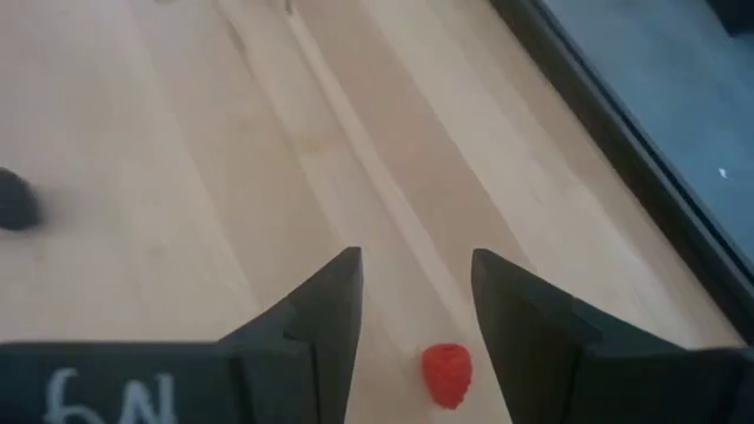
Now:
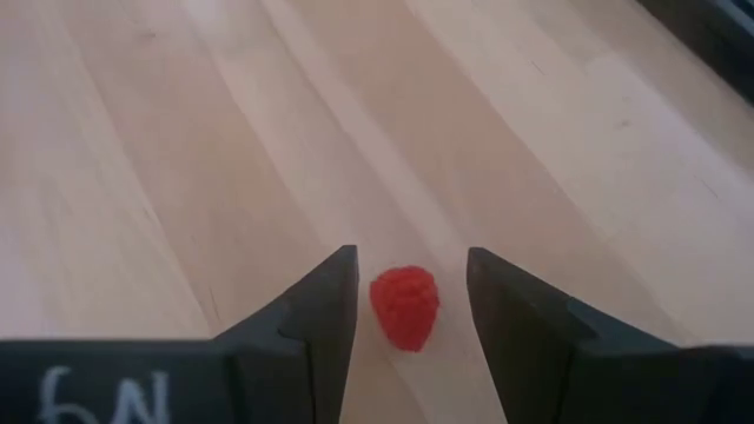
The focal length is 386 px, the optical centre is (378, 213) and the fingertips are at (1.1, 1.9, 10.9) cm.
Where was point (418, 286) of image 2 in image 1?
[456, 358]
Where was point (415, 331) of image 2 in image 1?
[452, 392]
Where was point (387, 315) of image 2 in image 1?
[431, 378]
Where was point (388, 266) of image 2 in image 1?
[432, 343]
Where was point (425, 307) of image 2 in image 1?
[461, 374]
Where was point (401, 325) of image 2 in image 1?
[442, 386]
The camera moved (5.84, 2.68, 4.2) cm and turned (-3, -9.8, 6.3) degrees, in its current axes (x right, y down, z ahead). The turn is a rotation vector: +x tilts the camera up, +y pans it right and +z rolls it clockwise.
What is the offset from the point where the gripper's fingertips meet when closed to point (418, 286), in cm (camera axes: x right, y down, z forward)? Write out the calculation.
Same point in image 1: (456, 358)
Lens distortion: small
Without the rotation = (456, 358) rotated by (3, 9.8, -6.3) degrees = (541, 329)
Disparity in x = 541 − 418 = 123 px
Pixels from centre = 541 − 378 = 163 px
Depth = (focal length × move right − pixels from centre × move ahead) / disparity = (386 × 5.84 − 163 × 4.2) / 123 = (2254.24 − 684.6) / 123 = 1569.64 / 123 = 12.8 cm
Right of the camera = (x − centre x) × depth / focal length = (418 − 378) × 12.8 / 386 = 1.3 cm
Down from the camera = (y − centre y) × depth / focal length = (286 − 213) × 12.8 / 386 = 2.4 cm
Offset = (right, down, depth) − fingertips = (1.3, 2.4, 12.8) − (1.1, 1.9, 10.9) = (0.2, 0.5, 1.9) cm
Would the fingertips close on that exact spot? maybe
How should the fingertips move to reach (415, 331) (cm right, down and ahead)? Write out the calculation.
Same point in image 1: (452, 392)
Lens distortion: small
Without the rotation = (452, 392) rotated by (3, 9.8, -6.3) degrees = (540, 364)
Disparity in x = 540 − 415 = 125 px
Pixels from centre = 540 − 378 = 162 px
Depth = (focal length × move right − pixels from centre × move ahead) / disparity = (386 × 5.84 − 162 × 4.2) / 125 = (2254.24 − 680.4) / 125 = 1573.84 / 125 = 12.6 cm
Right of the camera = (x − centre x) × depth / focal length = (415 − 378) × 12.6 / 386 = 1.2 cm
Down from the camera = (y − centre y) × depth / focal length = (331 − 213) × 12.6 / 386 = 3.9 cm
Offset = (right, down, depth) − fingertips = (1.2, 3.9, 12.6) − (1.1, 1.9, 10.9) = (0.1, 2.0, 1.7) cm
Would the fingertips close on that exact spot? no
